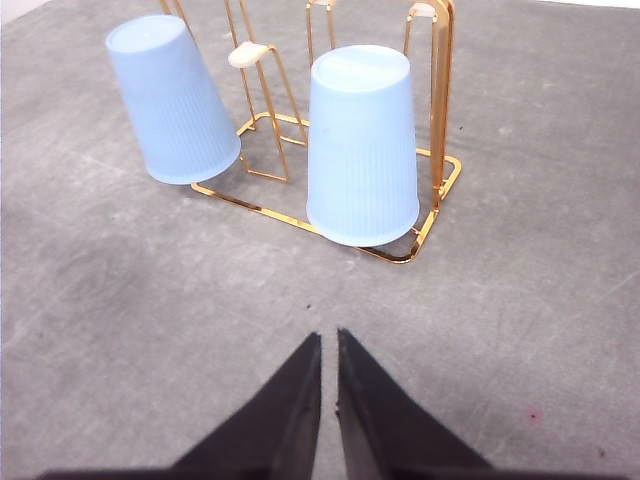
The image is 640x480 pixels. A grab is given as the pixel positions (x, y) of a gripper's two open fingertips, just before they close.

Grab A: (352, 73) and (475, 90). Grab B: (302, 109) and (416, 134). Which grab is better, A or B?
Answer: B

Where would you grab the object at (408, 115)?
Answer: [[292, 131], [431, 116]]

